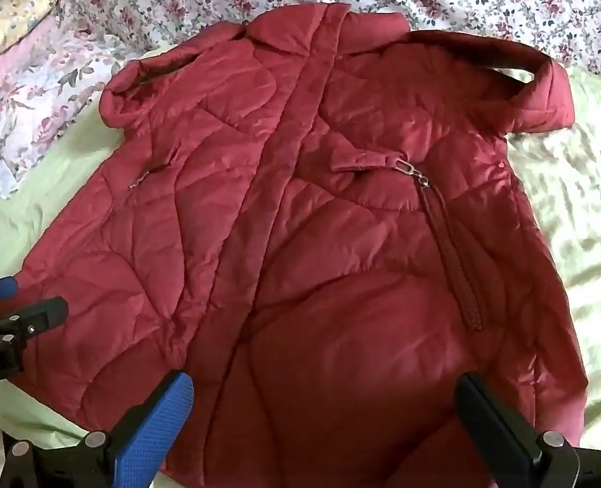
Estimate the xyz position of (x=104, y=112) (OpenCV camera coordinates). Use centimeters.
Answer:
(-27.0, -18.8, 34.7)

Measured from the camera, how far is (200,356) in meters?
0.192

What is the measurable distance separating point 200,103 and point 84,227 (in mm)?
206

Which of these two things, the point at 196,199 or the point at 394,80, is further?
the point at 394,80

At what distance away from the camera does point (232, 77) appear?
38.5 cm

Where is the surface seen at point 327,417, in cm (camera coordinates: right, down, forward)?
(1.2, 8.5, 13.7)

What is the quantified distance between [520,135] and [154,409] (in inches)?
16.14

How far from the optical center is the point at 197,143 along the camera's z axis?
12.41 inches

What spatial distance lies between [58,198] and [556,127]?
678 millimetres

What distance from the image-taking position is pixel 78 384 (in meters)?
0.171

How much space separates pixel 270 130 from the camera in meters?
0.316

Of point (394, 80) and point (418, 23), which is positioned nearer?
point (394, 80)

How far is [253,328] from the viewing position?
7.70 inches

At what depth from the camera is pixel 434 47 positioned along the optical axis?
13.97 inches

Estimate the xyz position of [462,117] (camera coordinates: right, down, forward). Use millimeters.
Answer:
(165, -137, 279)

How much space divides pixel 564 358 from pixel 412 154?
210 mm

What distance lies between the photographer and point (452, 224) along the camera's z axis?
0.670ft

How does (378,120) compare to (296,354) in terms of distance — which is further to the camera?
(378,120)

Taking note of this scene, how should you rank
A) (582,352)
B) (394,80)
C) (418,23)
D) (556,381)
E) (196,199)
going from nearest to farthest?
(556,381)
(582,352)
(196,199)
(394,80)
(418,23)

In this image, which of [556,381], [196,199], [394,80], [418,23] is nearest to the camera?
[556,381]

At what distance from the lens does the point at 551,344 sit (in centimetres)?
10.7

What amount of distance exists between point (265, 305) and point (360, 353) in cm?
7.7

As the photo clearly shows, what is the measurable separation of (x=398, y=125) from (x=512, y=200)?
0.447 ft
